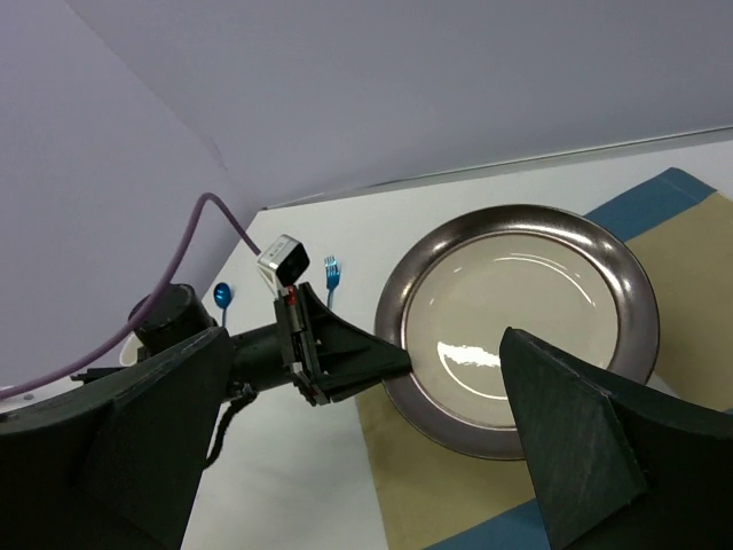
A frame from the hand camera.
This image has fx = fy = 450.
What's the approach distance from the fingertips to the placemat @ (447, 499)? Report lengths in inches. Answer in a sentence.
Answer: The forward distance from the fingertips along the gripper's axis to the placemat @ (447, 499) is 1.4 inches.
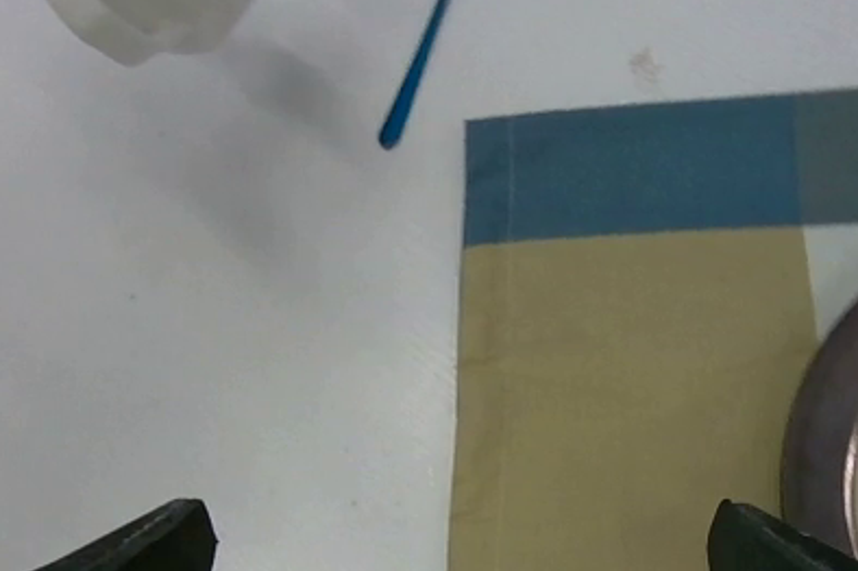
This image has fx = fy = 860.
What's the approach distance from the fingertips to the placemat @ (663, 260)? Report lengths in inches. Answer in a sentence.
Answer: The forward distance from the fingertips along the gripper's axis to the placemat @ (663, 260) is 8.2 inches.
